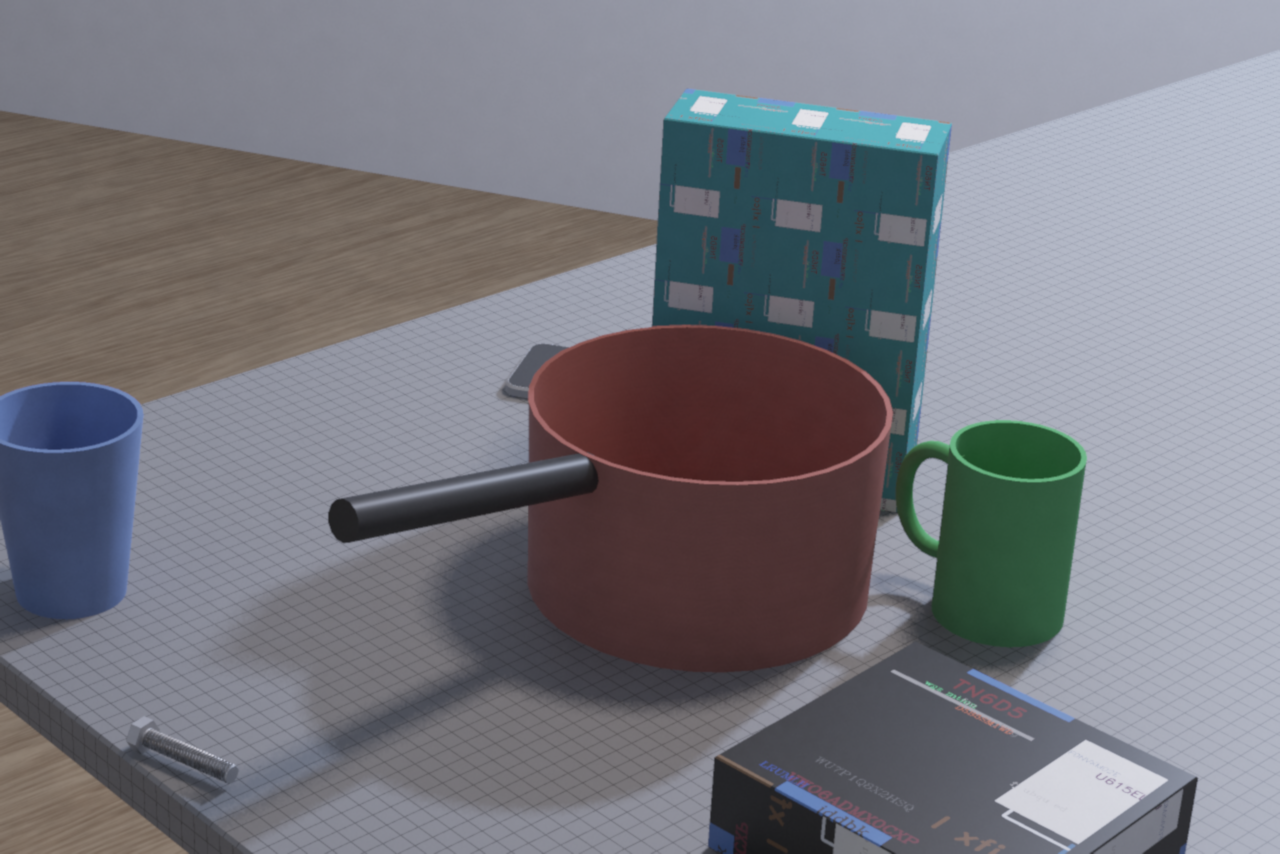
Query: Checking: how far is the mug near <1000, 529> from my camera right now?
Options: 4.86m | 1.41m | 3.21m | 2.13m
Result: 1.41m
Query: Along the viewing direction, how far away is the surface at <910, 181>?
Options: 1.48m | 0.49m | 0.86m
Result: 1.48m
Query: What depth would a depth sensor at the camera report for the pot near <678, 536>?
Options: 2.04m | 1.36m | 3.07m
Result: 1.36m
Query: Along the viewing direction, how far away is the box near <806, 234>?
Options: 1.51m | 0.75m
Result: 1.51m
